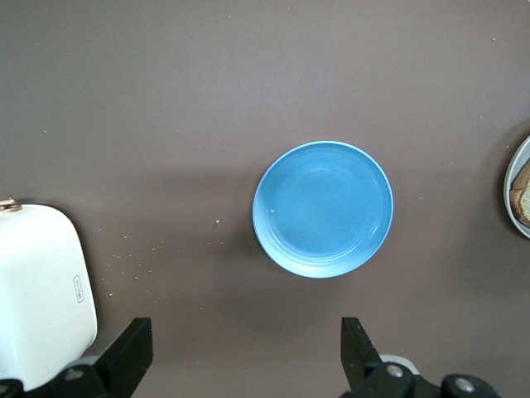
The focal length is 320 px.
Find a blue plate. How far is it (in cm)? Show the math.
Position in the image: (323, 210)
Edge pixels: (259, 241), (387, 177)
Apparent size = sqrt((387 - 259)**2 + (241 - 177)**2) = 143 px
Real size ~ 19.9 cm
Distance = focal length * real size / apparent size = 320 * 19.9 / 143 = 44.5 cm
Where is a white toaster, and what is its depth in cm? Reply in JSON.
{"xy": [37, 281], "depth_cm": 35.7}
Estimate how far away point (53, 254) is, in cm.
38.8
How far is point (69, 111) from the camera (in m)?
0.420
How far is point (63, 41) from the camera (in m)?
0.401
